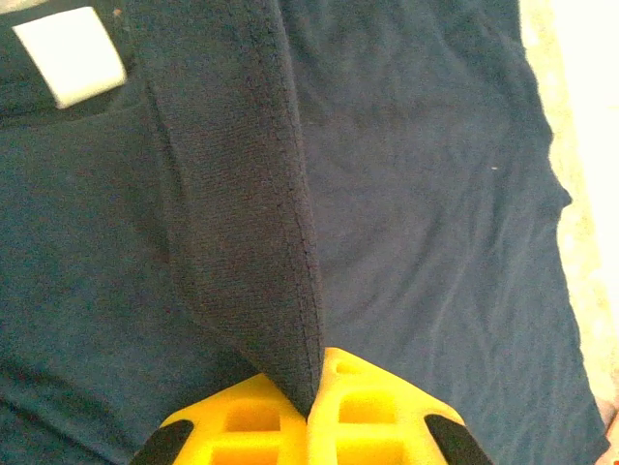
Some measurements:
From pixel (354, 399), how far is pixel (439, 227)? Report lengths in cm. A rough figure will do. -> Roughly 21 cm.
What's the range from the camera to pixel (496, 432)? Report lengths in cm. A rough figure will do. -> Close to 34 cm.
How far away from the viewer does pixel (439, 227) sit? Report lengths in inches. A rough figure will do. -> It's roughly 10 in from the lens.
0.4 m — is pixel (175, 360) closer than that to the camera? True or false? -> true
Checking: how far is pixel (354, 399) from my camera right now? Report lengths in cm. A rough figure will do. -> Close to 7 cm.
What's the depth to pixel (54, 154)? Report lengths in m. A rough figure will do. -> Somewhere near 0.14 m.
